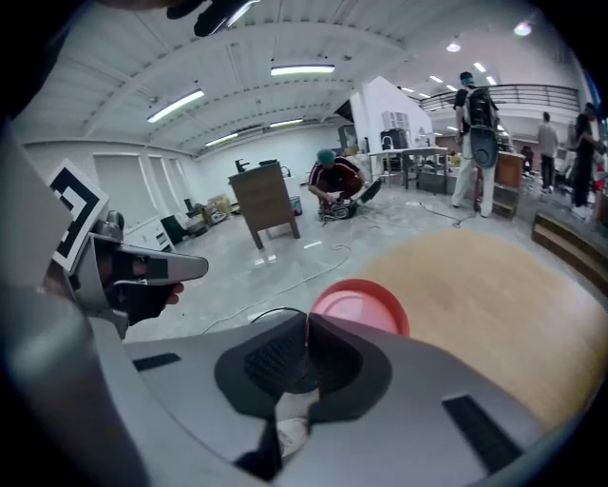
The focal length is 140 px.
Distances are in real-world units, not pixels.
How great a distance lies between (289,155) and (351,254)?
5.81 m

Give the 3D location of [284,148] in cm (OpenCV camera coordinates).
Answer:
(-95.0, -389.4, 520.8)

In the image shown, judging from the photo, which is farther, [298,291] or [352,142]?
[352,142]

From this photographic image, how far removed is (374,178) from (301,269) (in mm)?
3523

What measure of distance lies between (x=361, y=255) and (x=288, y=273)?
21.26 inches

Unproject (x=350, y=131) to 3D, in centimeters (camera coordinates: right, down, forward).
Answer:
(147.1, -392.3, 416.1)

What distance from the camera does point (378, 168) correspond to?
3.19 metres

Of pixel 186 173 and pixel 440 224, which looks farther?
pixel 186 173

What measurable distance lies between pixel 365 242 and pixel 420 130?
6.00m

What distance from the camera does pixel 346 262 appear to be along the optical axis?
0.97 meters

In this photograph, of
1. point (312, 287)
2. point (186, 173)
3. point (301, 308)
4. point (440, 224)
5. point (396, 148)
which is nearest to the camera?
point (301, 308)

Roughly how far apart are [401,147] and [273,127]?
4.74 m

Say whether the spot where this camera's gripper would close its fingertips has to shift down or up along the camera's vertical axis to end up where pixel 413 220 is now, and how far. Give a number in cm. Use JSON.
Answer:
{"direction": "up", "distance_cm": 30.0}

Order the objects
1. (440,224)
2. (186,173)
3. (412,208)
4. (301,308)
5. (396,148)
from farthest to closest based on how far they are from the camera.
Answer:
(186,173)
(396,148)
(412,208)
(440,224)
(301,308)

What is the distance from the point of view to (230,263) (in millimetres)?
1311

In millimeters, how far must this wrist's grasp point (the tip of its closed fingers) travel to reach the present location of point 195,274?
121

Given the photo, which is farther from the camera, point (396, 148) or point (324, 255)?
point (396, 148)

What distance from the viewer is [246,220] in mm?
1260

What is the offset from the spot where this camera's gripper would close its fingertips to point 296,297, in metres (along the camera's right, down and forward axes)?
(-0.056, 0.251, 0.690)

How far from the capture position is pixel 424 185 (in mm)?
2168

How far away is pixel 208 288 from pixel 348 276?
109.1cm

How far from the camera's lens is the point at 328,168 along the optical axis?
162.9 centimetres

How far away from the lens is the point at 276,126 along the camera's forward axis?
185.26 inches

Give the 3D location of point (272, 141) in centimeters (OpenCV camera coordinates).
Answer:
(-143.3, -414.3, 497.9)

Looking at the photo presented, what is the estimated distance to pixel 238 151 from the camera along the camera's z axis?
15.858 ft

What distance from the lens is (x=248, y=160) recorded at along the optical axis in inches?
198.94

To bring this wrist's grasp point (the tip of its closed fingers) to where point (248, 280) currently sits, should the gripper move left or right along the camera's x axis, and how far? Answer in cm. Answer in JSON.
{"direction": "left", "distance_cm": 44.1}
